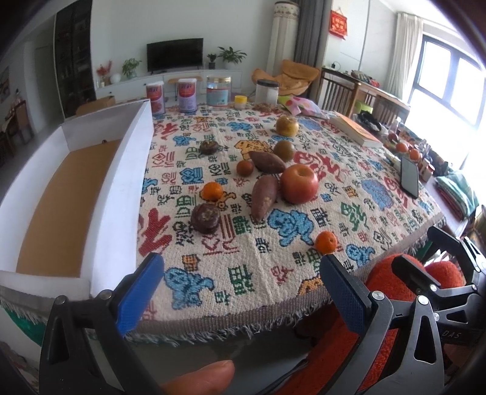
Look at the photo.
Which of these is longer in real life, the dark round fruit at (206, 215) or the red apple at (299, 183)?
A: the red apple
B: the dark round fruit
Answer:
A
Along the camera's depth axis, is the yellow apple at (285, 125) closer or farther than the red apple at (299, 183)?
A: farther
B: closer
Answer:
A
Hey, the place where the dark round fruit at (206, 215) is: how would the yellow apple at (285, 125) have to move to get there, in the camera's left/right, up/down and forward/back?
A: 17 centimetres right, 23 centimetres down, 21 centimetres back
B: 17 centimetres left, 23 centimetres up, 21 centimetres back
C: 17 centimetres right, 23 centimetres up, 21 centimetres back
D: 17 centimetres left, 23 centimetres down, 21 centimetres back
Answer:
D
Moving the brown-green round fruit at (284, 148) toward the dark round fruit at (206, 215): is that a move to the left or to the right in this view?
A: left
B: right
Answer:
A
